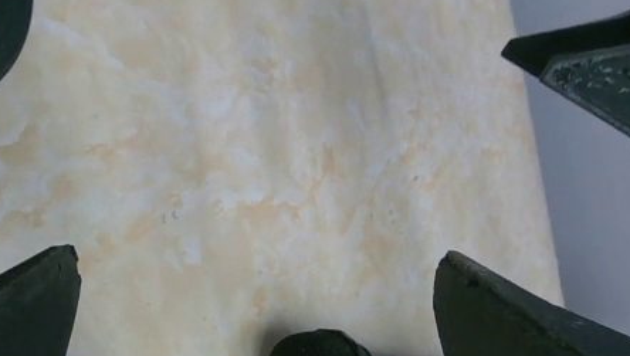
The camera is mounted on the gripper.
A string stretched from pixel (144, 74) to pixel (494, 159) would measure 44.0 cm.
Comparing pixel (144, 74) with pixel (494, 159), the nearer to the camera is pixel (144, 74).
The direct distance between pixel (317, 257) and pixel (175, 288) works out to 11.6 cm.
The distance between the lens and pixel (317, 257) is 38.4 cm.
